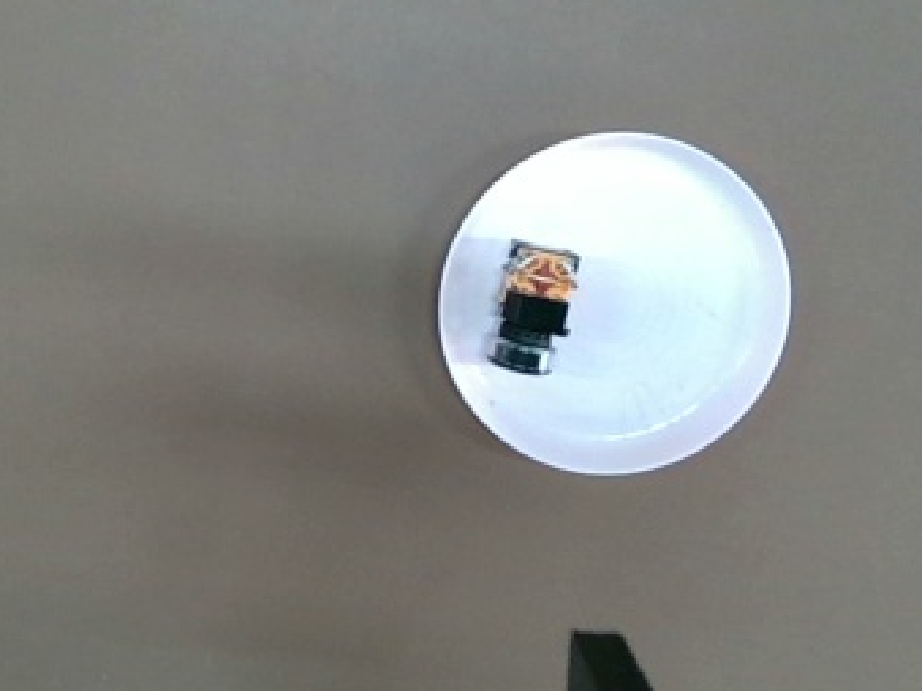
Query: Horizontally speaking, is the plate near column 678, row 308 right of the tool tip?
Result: yep
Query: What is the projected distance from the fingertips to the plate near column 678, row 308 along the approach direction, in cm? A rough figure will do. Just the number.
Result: 40
